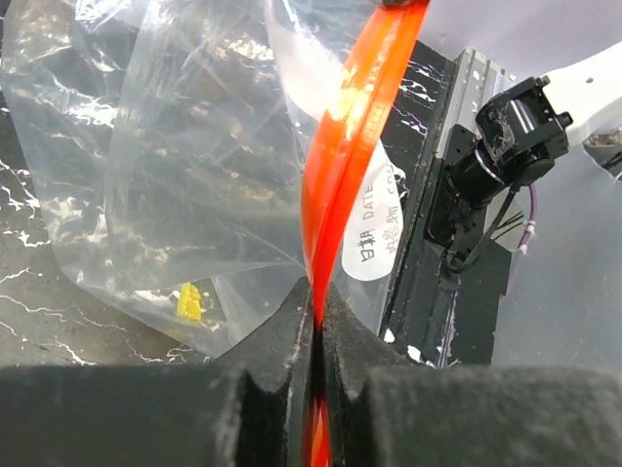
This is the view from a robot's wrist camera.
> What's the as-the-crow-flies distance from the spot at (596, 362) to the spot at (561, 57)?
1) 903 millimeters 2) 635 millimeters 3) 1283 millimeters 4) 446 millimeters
4) 446 millimeters
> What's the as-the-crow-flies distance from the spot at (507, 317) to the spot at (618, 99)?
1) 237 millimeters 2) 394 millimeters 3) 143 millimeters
1) 237 millimeters
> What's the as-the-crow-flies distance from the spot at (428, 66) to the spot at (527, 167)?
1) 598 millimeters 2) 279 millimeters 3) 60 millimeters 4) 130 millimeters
2) 279 millimeters
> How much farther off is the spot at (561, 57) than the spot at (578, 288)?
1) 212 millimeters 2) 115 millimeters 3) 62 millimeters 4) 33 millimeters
2) 115 millimeters
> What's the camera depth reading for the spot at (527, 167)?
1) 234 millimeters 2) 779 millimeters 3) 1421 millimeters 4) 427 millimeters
4) 427 millimeters
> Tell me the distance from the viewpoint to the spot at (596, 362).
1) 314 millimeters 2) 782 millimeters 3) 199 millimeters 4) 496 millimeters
4) 496 millimeters
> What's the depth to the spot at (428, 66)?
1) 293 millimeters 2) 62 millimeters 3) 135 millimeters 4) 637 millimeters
4) 637 millimeters
